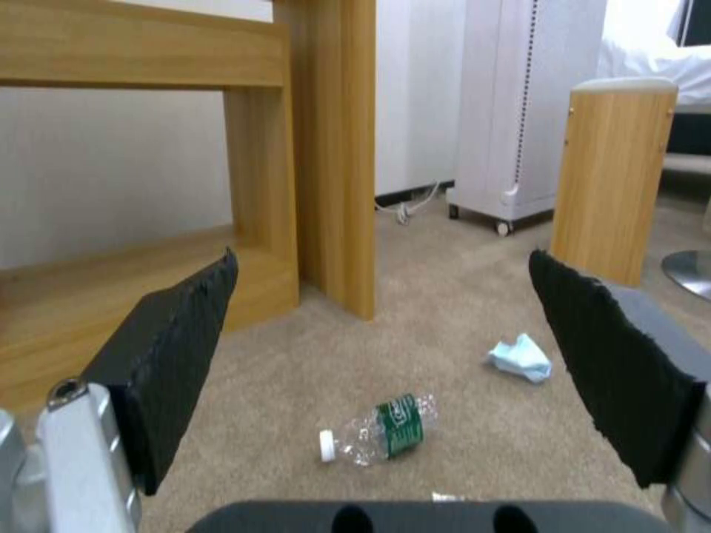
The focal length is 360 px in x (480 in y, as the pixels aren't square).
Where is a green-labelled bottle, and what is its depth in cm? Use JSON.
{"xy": [381, 433], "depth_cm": 42.9}
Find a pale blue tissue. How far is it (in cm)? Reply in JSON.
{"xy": [523, 357], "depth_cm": 54.1}
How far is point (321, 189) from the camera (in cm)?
73.9
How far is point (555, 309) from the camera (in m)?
0.109
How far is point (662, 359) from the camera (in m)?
0.075
